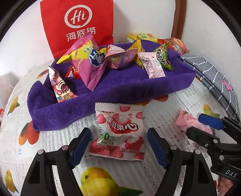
Between the white-and-red lychee packet at (x=120, y=132) and the Toy Story pouch at (x=60, y=84), the one that comes first in depth is the white-and-red lychee packet.
The photo places the point at (x=75, y=134) at a depth of 4.6 inches.
Comparing the green packet at (x=162, y=58) with the pink-and-yellow bag at (x=88, y=63), the object at greater depth is the green packet.
